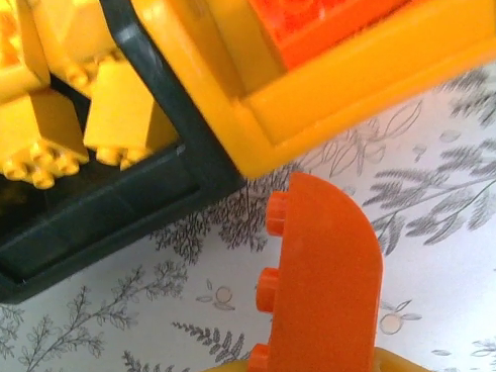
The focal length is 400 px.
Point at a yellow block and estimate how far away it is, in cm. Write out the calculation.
Position in the image: (29, 133)
Edges: (19, 97), (44, 188)
Size in pixels = √((44 - 19)² + (188 - 97)²) = 94 px
Real size ≈ 4.4 cm
Distance = focal length × real size / size in pixels = 400 × 4.4 / 94 = 18.7 cm
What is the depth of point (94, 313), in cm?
19.2
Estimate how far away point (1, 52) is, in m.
0.162
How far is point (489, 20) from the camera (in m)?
0.130
